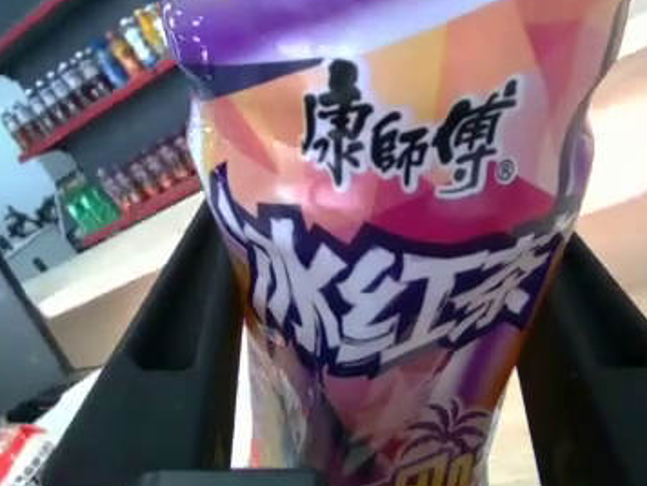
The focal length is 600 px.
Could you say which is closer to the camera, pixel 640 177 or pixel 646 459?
pixel 646 459

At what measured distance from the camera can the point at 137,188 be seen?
234.2 centimetres

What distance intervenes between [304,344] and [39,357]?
65.8 centimetres

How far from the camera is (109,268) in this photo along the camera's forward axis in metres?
0.637

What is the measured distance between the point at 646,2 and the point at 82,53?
2142 mm

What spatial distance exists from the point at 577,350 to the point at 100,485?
0.064 metres

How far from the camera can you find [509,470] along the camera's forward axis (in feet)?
1.223

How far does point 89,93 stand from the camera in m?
2.195

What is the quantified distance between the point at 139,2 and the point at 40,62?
526 millimetres

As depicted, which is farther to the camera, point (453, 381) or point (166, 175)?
point (166, 175)

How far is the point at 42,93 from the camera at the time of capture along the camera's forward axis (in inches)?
86.23

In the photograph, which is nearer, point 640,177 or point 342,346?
point 342,346

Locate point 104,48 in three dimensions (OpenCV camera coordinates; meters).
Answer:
(-0.787, -0.698, 2.113)

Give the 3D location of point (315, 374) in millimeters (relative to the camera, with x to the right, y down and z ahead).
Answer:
(-1, 19, 87)

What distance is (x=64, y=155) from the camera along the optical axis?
97.94 inches

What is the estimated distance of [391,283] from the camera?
0.241ft

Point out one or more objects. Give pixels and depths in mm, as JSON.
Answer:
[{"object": "bottle", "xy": [389, 232], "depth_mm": 69}]

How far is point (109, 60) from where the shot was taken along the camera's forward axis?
2118 millimetres
